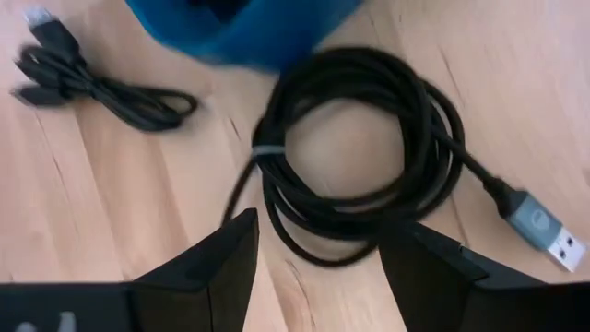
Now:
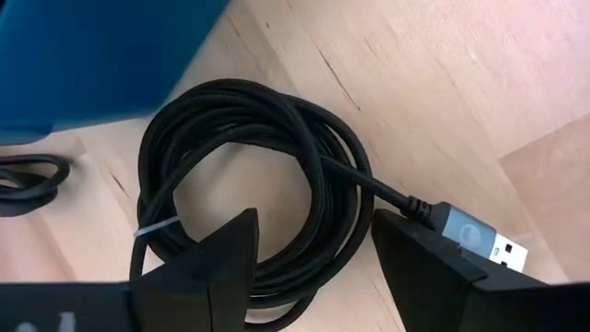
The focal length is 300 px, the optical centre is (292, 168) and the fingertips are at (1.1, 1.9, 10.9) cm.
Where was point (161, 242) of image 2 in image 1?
[269, 165]
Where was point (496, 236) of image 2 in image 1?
[561, 229]
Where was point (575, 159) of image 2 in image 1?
out of view
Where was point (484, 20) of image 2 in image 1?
out of view
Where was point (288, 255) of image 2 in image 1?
[375, 200]
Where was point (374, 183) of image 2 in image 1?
[466, 155]
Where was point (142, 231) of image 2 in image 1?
[258, 151]
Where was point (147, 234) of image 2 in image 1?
[260, 156]
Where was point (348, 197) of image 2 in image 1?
[441, 161]
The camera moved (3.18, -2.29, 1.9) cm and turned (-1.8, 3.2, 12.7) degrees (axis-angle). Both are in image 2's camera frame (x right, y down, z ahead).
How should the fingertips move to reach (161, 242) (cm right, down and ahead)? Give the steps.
Same point in image 1: (269, 165)
Lens distortion: small
Without the rotation = (269, 165) rotated by (1.8, -3.2, -12.7) degrees = (251, 163)
Shift in x = 251 - 161 = 90 px
Pixels from centre = 251 - 292 = -41 px
Depth = (focal length * move right - pixels from centre * move ahead) / shift = (300 * 3.18 - (-41) * 1.9) / 90 = (954 - (-77.9)) / 90 = 1031.9 / 90 = 11.5 cm
Right of the camera = (x - centre x) * depth / focal length = (161 - 292) * 11.5 / 300 = -5.0 cm
Down from the camera = (y - centre y) * depth / focal length = (242 - 168) * 11.5 / 300 = 2.8 cm
Offset = (right, down, depth) - fingertips = (-5.0, 2.8, 11.5) - (1.1, 1.9, 10.9) = (-6.1, 0.9, 0.6) cm
Between the fingers? no
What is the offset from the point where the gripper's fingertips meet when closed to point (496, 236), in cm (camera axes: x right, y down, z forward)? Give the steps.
Same point in image 1: (561, 229)
Lens distortion: small
Without the rotation = (561, 229) rotated by (1.8, -3.2, -12.7) degrees = (537, 161)
Shift in y = 161 - 236 = -75 px
Pixels from centre = 161 - 168 = -7 px
Depth = (focal length * move down - pixels from centre * move ahead) / shift = (300 * (-2.29) - (-7) * 1.9) / (-75) = (-687 - (-13.3)) / (-75) = -673.7 / (-75) = 9.0 cm
Right of the camera = (x - centre x) * depth / focal length = (496 - 292) * 9.0 / 300 = 6.1 cm
Down from the camera = (y - centre y) * depth / focal length = (236 - 168) * 9.0 / 300 = 2.0 cm
Offset = (right, down, depth) - fingertips = (6.1, 2.0, 9.0) - (1.1, 1.9, 10.9) = (5.0, 0.1, -1.9) cm
Between the fingers? no
